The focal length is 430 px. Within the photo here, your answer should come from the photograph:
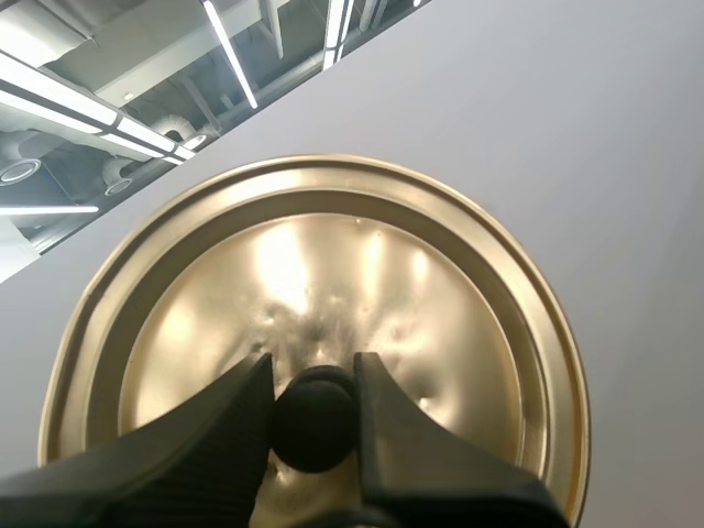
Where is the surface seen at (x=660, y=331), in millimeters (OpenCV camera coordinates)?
(386, 88, 544)

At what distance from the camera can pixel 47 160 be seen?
6.596ft

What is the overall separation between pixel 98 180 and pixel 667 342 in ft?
8.341

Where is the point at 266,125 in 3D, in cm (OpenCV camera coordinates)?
(-11.3, -16.6, 51.8)

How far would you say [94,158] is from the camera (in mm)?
2185

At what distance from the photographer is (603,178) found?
525 mm

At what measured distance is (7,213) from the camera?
1.881m

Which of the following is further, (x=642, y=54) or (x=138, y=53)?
(x=138, y=53)

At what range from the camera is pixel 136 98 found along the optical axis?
83.02 inches

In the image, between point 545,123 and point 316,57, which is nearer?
point 545,123

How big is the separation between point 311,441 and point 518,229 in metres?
0.469

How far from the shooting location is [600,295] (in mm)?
528

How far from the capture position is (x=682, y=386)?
560mm

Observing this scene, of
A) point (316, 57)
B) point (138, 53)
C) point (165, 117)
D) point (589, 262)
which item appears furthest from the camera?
point (316, 57)

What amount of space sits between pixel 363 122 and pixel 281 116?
101 millimetres

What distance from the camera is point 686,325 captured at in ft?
1.796

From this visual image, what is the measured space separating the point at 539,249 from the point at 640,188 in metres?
0.148

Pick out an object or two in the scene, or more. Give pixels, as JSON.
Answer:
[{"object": "lid", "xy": [440, 297]}]
